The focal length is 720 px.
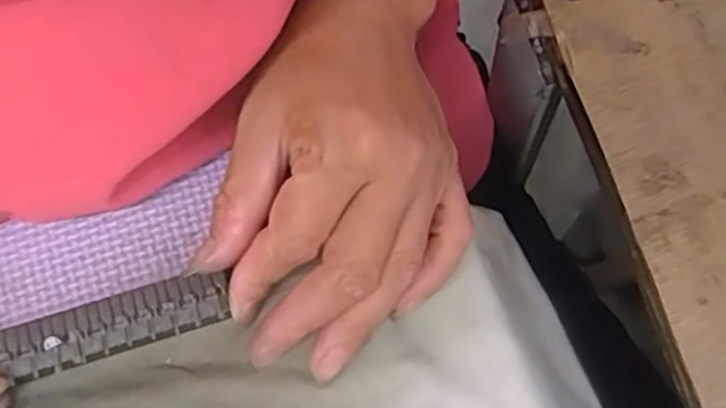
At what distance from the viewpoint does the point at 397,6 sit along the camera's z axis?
0.264 metres

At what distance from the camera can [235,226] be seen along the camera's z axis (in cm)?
25.2

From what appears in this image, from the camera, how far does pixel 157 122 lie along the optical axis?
0.796 feet

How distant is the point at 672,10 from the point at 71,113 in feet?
0.700

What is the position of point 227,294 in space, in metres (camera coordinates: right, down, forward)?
(-0.045, 0.032, 0.254)

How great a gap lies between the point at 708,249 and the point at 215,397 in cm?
17.5

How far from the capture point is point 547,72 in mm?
278

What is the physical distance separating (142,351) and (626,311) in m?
0.255

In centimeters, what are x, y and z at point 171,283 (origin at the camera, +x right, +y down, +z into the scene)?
(-6.6, 2.9, 26.1)

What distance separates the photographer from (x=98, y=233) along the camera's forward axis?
28.0 cm

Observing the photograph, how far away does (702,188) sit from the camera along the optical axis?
0.237 metres

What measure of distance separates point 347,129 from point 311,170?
17 millimetres

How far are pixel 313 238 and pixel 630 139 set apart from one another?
0.116 metres

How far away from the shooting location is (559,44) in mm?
260

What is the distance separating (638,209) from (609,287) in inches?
6.55

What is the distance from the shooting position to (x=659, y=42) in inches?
10.04

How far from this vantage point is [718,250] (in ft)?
0.754

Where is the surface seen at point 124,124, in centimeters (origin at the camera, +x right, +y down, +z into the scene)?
(-7.5, -2.5, 24.3)
